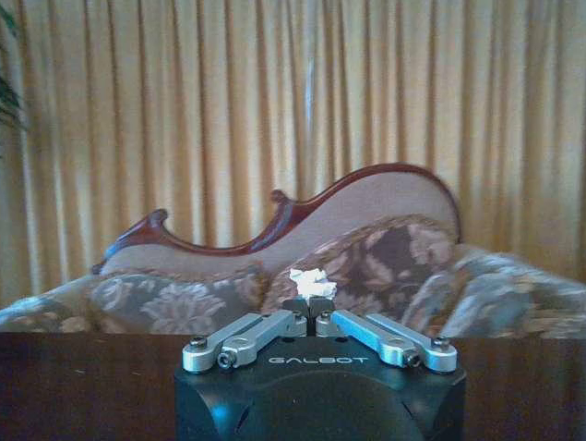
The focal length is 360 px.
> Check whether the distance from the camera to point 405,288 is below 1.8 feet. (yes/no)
no
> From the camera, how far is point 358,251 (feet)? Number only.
4.5
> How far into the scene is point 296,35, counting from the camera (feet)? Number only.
6.8
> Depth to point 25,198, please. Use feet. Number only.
7.3
